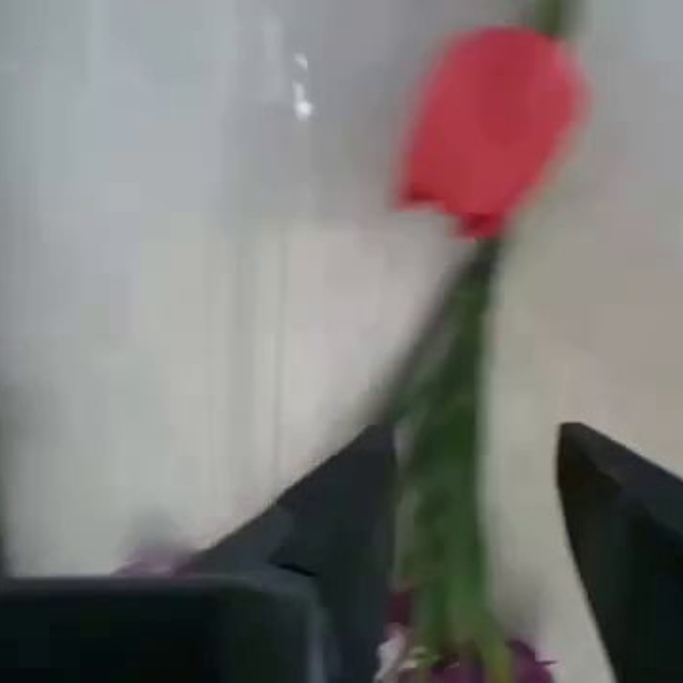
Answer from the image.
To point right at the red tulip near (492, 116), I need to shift 0.006 metres to the right and 0.057 metres up.
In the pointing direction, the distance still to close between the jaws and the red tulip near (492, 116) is 0.050 metres.
